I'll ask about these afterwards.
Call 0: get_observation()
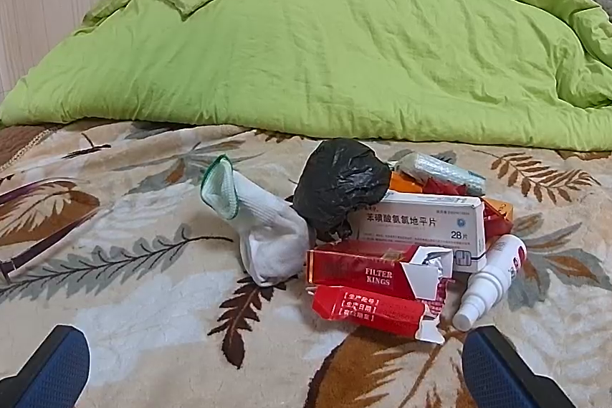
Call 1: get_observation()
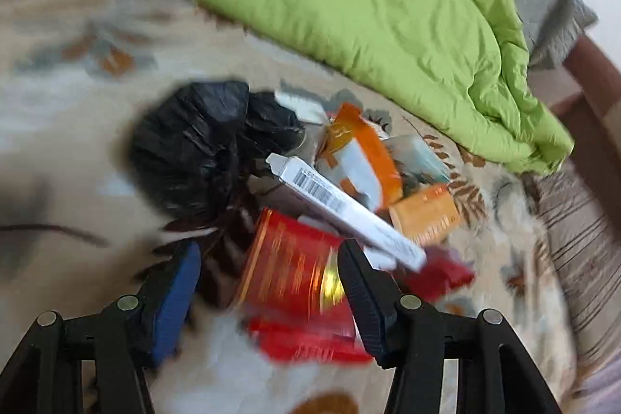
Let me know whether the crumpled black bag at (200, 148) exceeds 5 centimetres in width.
yes
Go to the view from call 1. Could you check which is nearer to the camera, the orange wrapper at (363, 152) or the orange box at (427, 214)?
orange wrapper
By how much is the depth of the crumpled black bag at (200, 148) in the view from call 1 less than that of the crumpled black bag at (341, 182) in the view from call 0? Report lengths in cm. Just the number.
16.7
